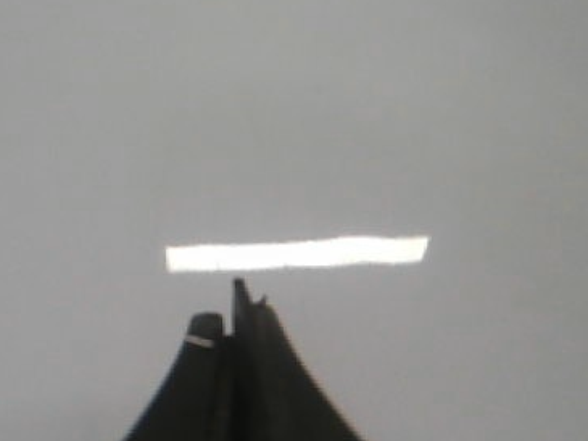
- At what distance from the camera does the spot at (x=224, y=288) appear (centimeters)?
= 39.1
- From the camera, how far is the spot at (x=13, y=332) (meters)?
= 0.381
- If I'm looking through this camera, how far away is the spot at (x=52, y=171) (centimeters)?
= 39.2
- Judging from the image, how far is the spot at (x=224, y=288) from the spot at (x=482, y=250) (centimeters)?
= 12.7
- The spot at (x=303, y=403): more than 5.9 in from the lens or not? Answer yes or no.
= No
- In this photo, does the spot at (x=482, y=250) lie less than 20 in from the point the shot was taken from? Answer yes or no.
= Yes
